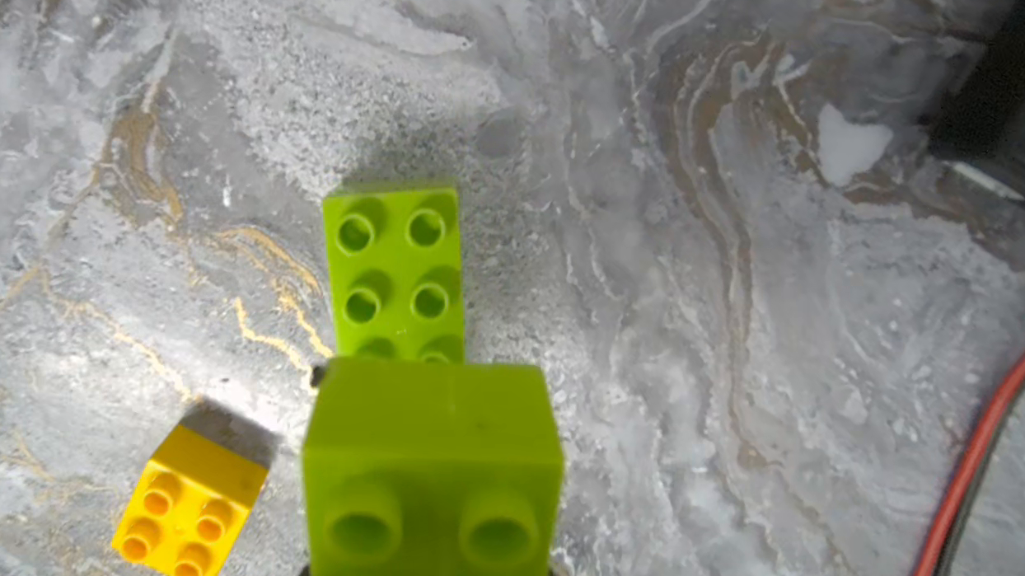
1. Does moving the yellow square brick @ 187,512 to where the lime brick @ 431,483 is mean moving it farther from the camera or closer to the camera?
Closer.
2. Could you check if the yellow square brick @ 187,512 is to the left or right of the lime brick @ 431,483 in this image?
Left.
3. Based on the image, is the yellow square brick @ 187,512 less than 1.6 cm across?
No.
